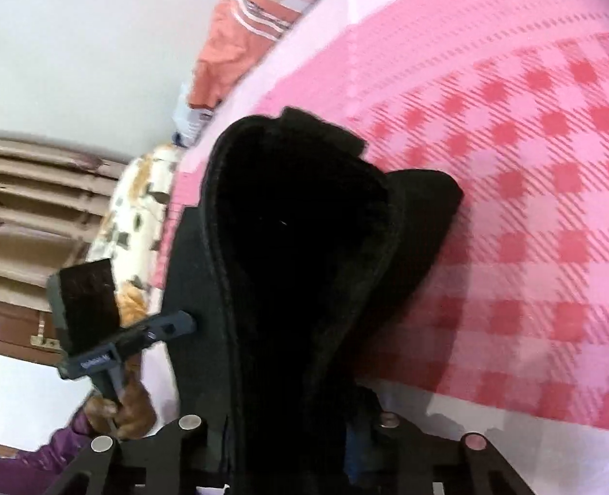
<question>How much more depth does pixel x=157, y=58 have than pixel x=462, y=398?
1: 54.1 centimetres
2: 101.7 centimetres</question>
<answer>1</answer>
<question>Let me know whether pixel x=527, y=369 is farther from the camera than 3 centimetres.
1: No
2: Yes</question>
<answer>2</answer>
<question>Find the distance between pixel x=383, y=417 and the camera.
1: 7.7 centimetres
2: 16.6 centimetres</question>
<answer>1</answer>
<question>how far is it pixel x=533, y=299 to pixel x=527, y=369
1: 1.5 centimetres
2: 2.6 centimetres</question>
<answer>2</answer>
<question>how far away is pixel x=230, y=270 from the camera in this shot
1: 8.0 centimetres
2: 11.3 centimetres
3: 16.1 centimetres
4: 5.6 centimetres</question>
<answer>1</answer>
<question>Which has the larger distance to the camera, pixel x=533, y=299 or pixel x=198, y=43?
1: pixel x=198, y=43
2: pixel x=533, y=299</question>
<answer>1</answer>
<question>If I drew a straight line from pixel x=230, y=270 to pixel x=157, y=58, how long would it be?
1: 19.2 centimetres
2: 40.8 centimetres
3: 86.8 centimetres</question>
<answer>3</answer>
